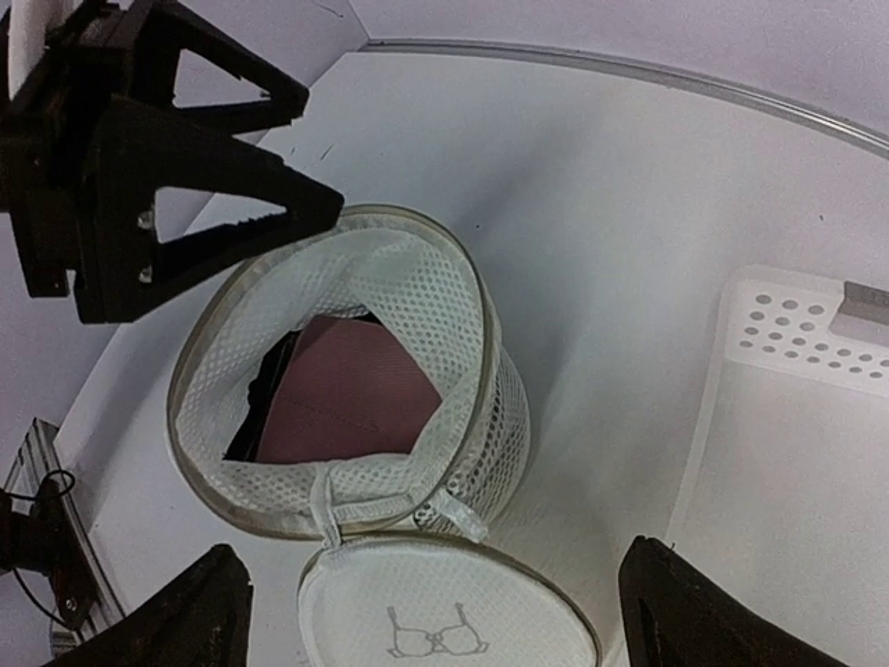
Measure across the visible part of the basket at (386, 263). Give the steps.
Physical size ~ 15.7 cm
Edges: (347, 534), (350, 209)
Size in the image = sqrt((350 - 347)**2 + (534 - 209)**2) = 325 px
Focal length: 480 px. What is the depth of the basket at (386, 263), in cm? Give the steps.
Depth = focal length * physical size / size in the image = 480 * 15.7 / 325 = 23.2 cm
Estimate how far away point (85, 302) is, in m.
0.118
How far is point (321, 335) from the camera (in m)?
0.269
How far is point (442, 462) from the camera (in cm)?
19.4
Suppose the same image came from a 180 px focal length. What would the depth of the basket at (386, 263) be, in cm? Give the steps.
Depth = focal length * physical size / size in the image = 180 * 15.7 / 325 = 8.7 cm
